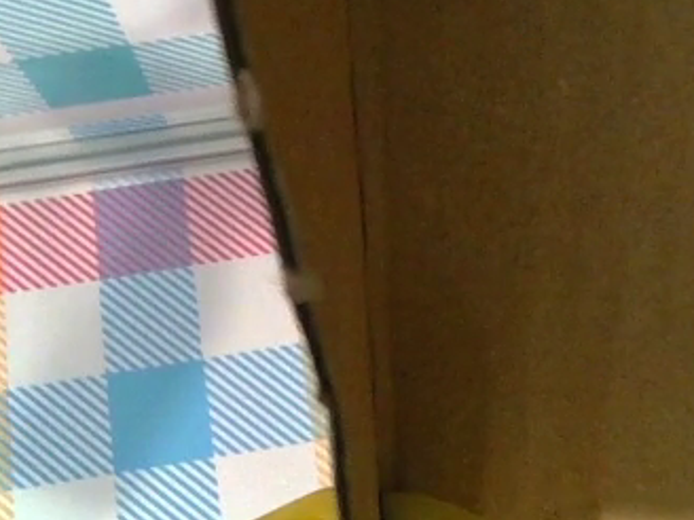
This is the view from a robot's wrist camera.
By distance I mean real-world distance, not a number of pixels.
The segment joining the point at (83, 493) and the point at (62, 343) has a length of 13.3 centimetres.
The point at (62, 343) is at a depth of 75.7 centimetres.
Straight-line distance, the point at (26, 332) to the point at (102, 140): 18.9 centimetres.
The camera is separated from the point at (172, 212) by 78.8 centimetres.
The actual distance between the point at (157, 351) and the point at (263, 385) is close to 10.0 centimetres.
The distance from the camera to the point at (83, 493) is 72.5 centimetres.
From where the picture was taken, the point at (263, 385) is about 74.9 centimetres away.
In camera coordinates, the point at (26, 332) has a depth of 75.9 centimetres.
